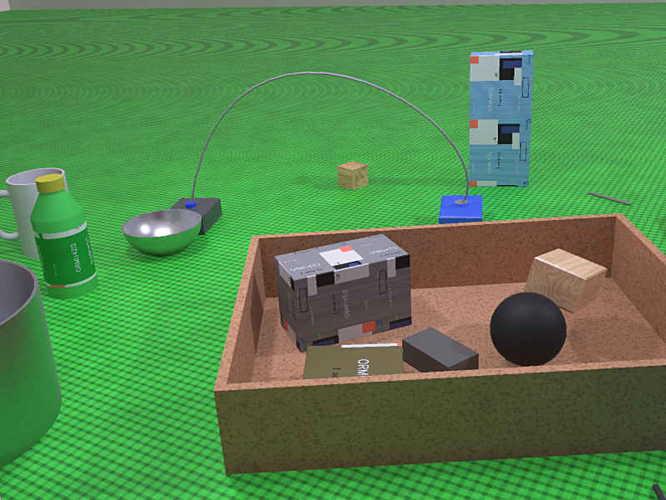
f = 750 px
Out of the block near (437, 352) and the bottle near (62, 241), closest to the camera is the block.
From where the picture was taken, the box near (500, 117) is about 110.4 centimeters away.
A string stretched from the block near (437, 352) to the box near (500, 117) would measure 54.5 centimeters.
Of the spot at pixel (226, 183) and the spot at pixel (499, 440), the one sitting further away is the spot at pixel (226, 183).
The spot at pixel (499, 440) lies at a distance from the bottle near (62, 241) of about 53.9 centimeters.
